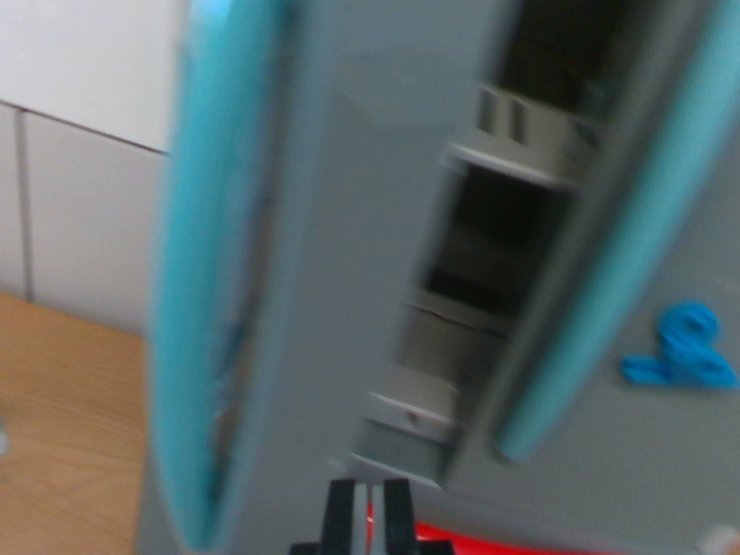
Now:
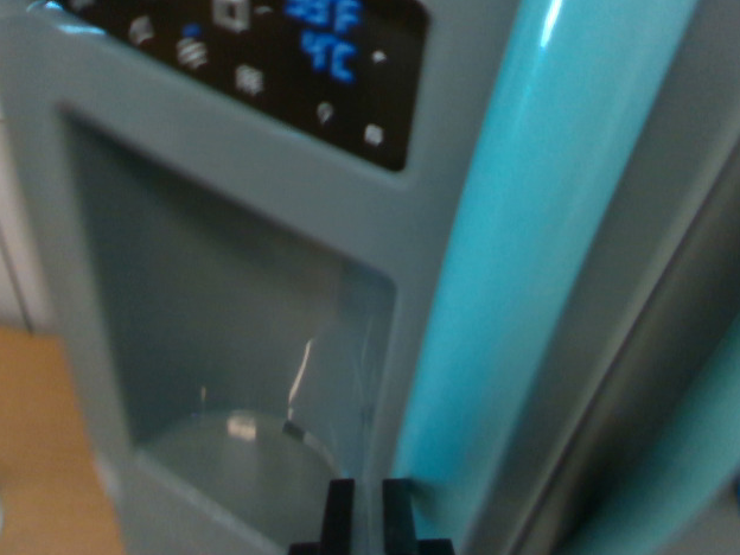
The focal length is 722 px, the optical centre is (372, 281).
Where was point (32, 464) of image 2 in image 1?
[33, 403]
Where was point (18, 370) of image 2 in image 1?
[21, 329]
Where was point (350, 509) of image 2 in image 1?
on the gripper
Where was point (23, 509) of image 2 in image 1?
[25, 437]
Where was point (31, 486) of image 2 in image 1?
[32, 420]
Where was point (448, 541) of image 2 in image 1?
on the gripper
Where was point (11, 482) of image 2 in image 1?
[14, 415]
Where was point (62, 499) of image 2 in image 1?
[59, 432]
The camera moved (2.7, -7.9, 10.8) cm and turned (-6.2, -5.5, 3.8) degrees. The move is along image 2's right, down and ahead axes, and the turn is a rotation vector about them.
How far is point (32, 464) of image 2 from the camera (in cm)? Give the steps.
Match in image 1: (33, 403)
Lens distortion: small
With the camera's turn undone = (33, 403) rotated by (6.2, 5.5, -3.8) degrees = (124, 339)
Parallax in y = 339 − 464 = -125 px
Pixels from centre = 339 − 281 = 58 px
Depth = (focal length × move down − pixels from centre × move ahead) / parallax = (722 × (-7.9) − 58 × 10.8) / (-125) = (-5703.8 − 626.4) / (-125) = -6330.2 / (-125) = 50.6 cm
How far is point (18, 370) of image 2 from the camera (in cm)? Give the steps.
Match in image 1: (21, 329)
Lens distortion: small
With the camera's turn undone = (21, 329) rotated by (6.2, 5.5, -3.8) degrees = (105, 270)
Parallax in y = 270 − 370 = -100 px
Pixels from centre = 270 − 281 = -11 px
Depth = (focal length × move down − pixels from centre × move ahead) / parallax = (722 × (-7.9) − (-11) × 10.8) / (-100) = (-5703.8 − (-118.8)) / (-100) = -5585 / (-100) = 55.9 cm
